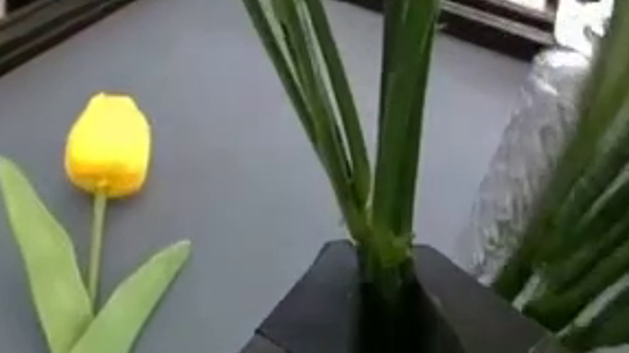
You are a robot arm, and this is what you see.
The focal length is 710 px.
In the depth comparison of point (x=104, y=327) and point (x=437, y=343), the closer one is point (x=437, y=343).
Point (x=619, y=134) and point (x=147, y=29) differ in depth, and the closer of them is point (x=619, y=134).
The distance between the camera and point (x=467, y=183) comes out to 378mm.
Of point (x=40, y=292) and point (x=399, y=150), the more remote from the camera is point (x=40, y=292).
The actual distance between point (x=399, y=150) and point (x=437, y=343) is close to 28mm.
